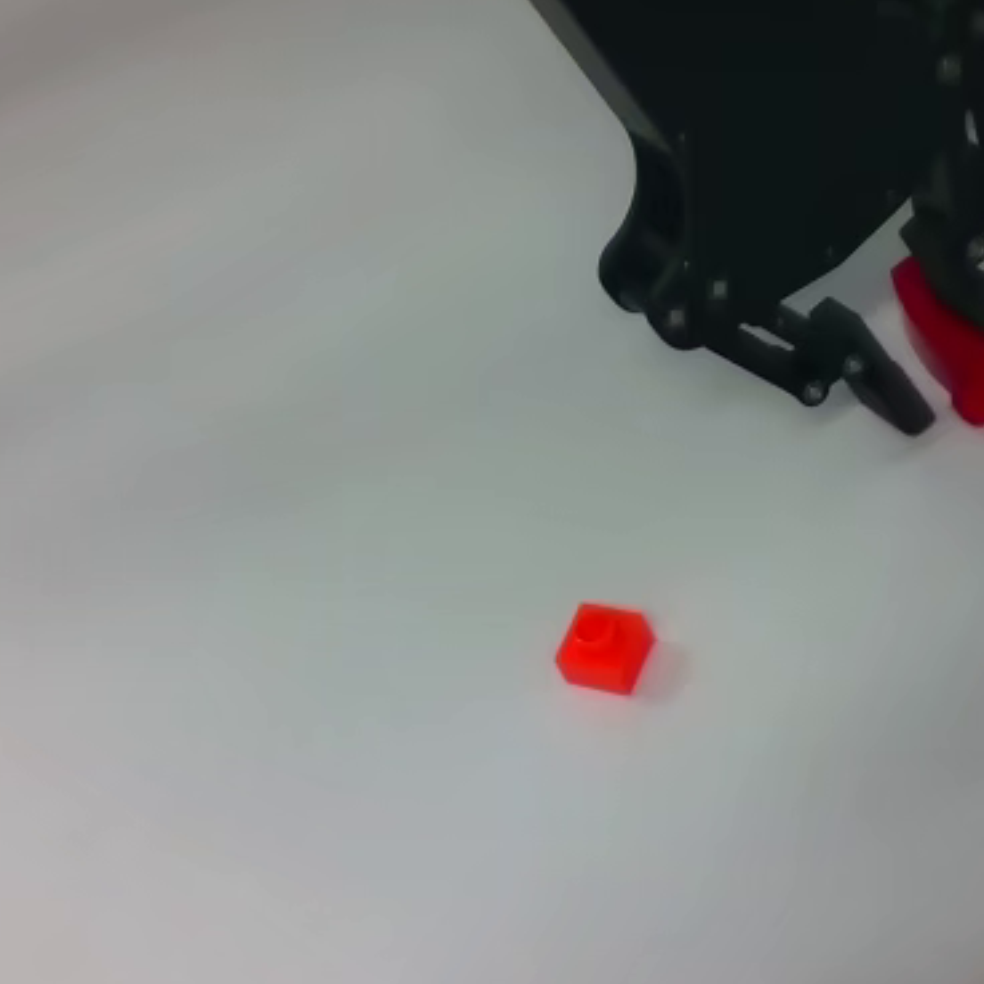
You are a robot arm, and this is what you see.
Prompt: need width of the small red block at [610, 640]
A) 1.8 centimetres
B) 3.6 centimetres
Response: A

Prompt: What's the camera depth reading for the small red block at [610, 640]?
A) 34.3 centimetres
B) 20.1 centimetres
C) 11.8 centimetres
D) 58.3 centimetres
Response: A

